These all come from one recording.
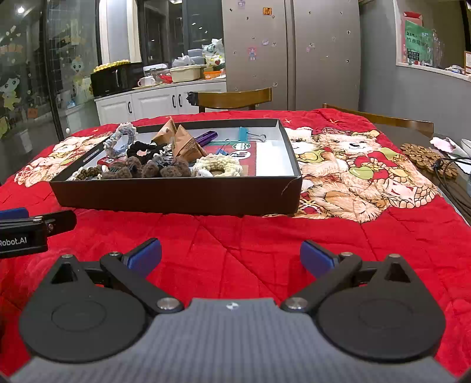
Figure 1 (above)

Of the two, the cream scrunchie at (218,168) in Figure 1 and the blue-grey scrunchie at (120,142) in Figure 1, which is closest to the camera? cream scrunchie
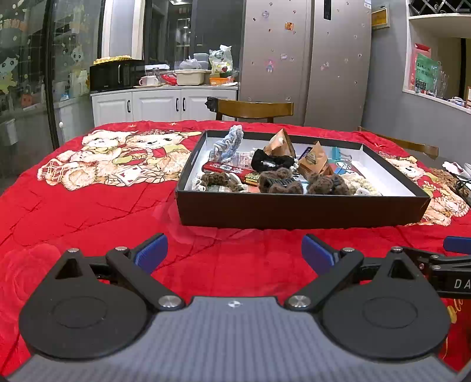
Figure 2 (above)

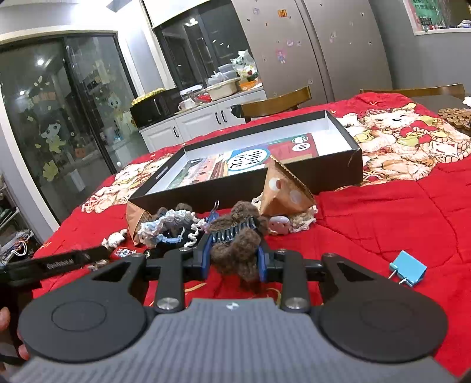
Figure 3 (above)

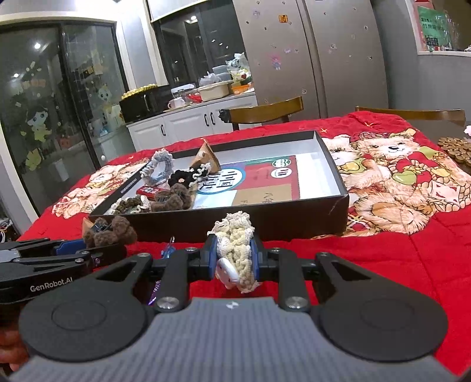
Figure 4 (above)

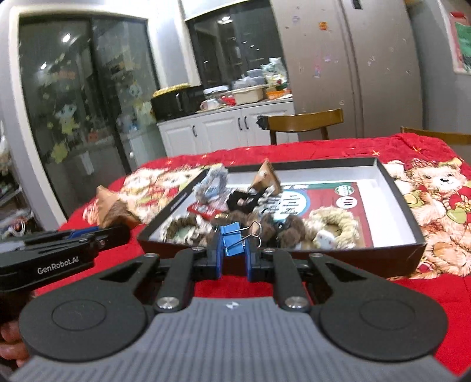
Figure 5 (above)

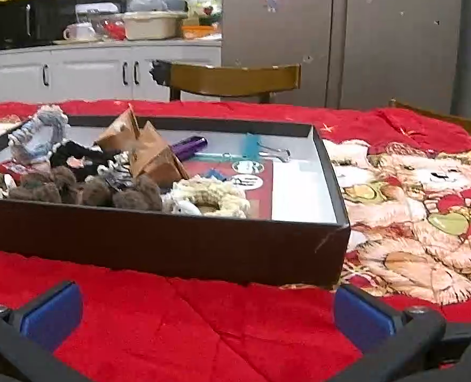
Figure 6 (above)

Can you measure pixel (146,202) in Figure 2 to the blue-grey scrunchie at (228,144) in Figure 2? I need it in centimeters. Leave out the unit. 13.9
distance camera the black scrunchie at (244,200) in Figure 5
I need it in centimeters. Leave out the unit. 32.1
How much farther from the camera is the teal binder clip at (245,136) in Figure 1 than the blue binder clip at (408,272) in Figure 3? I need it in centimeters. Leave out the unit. 27.8
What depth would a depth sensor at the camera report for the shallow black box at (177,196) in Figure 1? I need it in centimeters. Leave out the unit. 21.0
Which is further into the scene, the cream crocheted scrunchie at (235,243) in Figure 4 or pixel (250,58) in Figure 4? pixel (250,58) in Figure 4
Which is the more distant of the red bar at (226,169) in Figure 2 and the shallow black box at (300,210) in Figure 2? red bar
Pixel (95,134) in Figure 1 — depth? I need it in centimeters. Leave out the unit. 55.4
